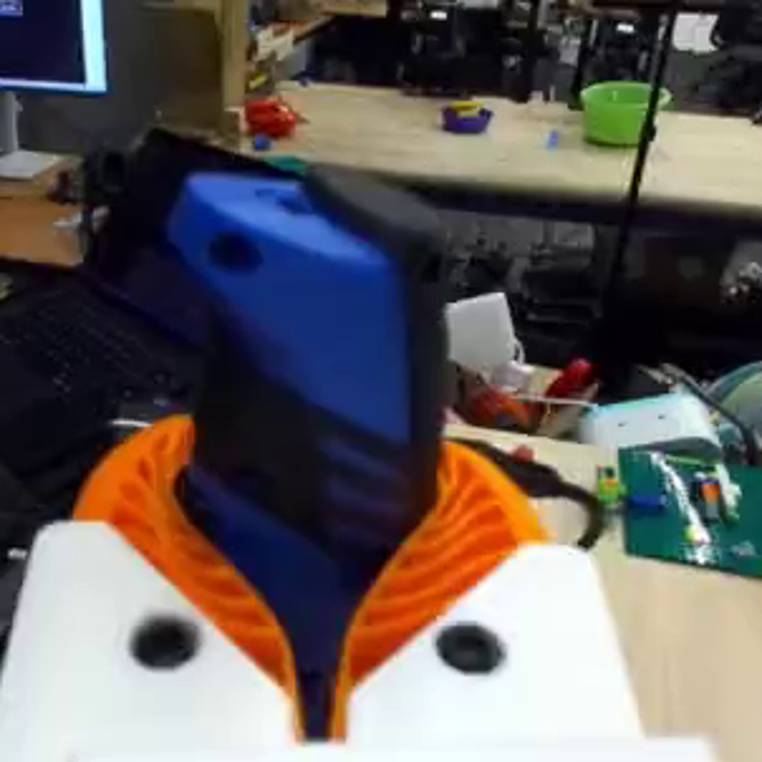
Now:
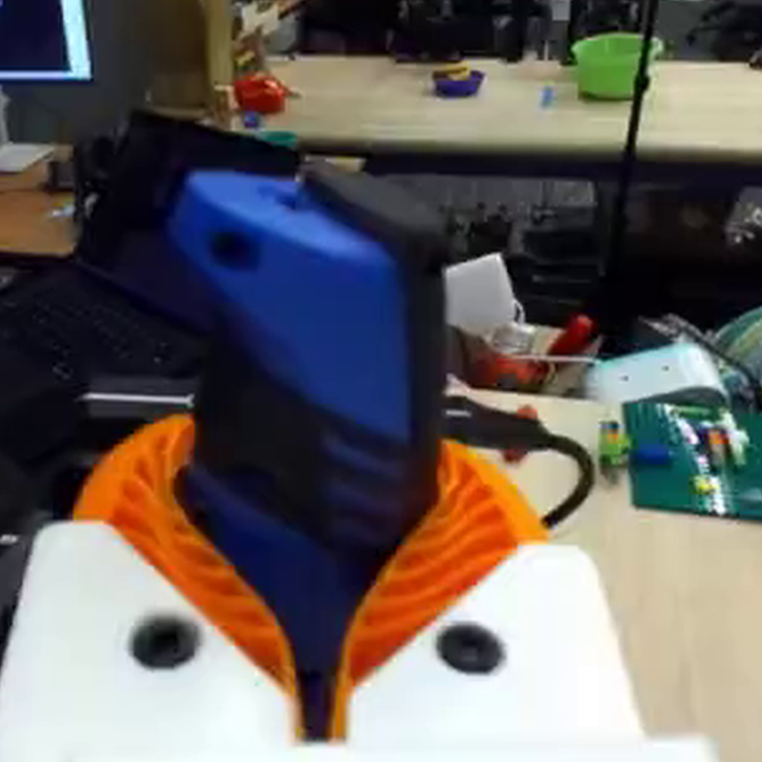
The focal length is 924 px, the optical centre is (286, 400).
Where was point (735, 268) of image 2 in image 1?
[730, 321]
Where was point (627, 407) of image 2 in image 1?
[622, 453]
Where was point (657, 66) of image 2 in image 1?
[663, 116]
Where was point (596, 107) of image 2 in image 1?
[601, 152]
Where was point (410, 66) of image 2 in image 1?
[419, 100]
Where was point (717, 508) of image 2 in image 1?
[709, 560]
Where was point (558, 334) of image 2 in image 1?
[556, 375]
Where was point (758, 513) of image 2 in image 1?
[748, 567]
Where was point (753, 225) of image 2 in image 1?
[748, 279]
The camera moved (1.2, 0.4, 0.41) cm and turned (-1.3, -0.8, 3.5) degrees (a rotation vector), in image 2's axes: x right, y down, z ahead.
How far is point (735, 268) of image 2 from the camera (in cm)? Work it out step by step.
Same point in image 1: (730, 321)
Lens distortion: small
Corrected for the turn = (730, 321) rotated by (1.3, 0.8, -3.5) degrees = (741, 272)
Disparity in x = 741 - 735 = 6 px, too small to triangulate
Estimated depth ≈ 208.1 cm
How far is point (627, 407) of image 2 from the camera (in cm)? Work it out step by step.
Same point in image 1: (622, 453)
Lens distortion: small
Corrected for the turn = (622, 453) rotated by (1.3, 0.8, -3.5) degrees = (638, 411)
Disparity in x = 638 - 627 = 11 px
Pixels from centre = 638 - 286 = 352 px
Depth = (focal length * move right - pixels from centre * move ahead) / disparity = (924 * 1.2 - 352 * 0.41) / 11 = (1108.8 - 144.32) / 11 = 964.48 / 11 = 87.7 cm
